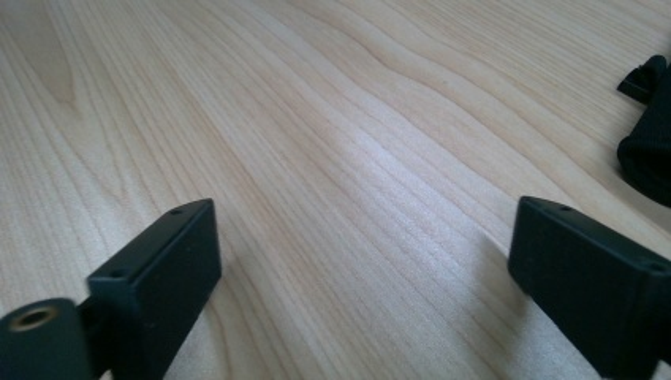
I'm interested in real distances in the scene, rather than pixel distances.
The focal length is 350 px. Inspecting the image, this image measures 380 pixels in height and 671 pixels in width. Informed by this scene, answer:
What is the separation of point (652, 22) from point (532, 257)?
151 mm

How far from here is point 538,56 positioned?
14.3cm

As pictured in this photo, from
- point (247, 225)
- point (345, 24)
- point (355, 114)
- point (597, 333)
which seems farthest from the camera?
point (345, 24)

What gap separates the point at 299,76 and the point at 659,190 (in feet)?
0.421

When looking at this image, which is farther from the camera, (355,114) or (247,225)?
(355,114)

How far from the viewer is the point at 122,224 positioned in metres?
0.107

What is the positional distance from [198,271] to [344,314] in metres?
0.041

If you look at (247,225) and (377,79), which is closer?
(247,225)

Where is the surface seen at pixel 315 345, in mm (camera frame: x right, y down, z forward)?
(-5, 41, 90)

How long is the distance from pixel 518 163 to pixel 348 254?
0.067 metres

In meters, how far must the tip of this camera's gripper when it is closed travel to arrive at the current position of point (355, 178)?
0.011

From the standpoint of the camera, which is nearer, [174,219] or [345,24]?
[174,219]

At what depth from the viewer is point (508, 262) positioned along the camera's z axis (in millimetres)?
99

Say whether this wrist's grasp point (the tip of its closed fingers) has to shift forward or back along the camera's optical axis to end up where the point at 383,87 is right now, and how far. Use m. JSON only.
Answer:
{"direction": "forward", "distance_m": 0.022}

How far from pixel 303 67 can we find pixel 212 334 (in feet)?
0.335

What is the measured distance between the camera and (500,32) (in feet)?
0.492

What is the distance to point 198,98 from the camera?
0.131 metres

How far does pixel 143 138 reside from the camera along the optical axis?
12.2cm

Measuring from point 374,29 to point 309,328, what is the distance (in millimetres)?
125

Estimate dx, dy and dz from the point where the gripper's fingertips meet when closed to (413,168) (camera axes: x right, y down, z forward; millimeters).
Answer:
(18, -14, 4)

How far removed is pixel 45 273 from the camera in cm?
9.9

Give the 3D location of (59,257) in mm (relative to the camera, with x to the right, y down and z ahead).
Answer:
(-82, 20, 102)

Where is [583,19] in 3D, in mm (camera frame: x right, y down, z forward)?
(112, -77, 154)

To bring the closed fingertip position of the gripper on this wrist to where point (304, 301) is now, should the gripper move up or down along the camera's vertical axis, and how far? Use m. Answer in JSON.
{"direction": "down", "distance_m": 0.025}

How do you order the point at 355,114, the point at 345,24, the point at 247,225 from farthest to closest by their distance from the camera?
the point at 345,24 > the point at 355,114 > the point at 247,225

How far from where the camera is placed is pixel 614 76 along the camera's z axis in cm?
13.7

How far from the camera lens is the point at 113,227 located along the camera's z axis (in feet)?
0.348
